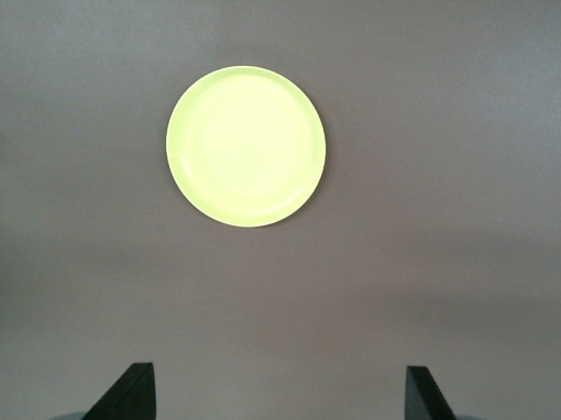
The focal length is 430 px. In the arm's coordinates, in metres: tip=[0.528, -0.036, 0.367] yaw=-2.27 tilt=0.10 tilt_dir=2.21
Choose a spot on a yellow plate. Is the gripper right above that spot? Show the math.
Yellow plate: at (245, 137)
Spot straight below the gripper: (308, 205)
Gap right in the image ≈ -0.072 m
Gap up in the image ≈ 0.084 m
Image right, in the arm's axes = (cos(yaw), sin(yaw)) = (cos(-2.27), sin(-2.27)) = (-0.644, -0.765)
Image up, in the arm's axes = (-sin(yaw), cos(yaw)) = (0.765, -0.644)
Move = gap right · image right + gap up · image up = -0.072 · (-0.644, -0.765) + 0.084 · (0.765, -0.644) = (0.111, 0.001) m
Goal = tip + move = (0.528, -0.036) + (0.111, 0.001) = (0.639, -0.035) m
Distance to move = √(0.111² + 0.001²) = 0.111 m
Lined up (within 0.02 m)? 0.111 ≥ 0.02, so no
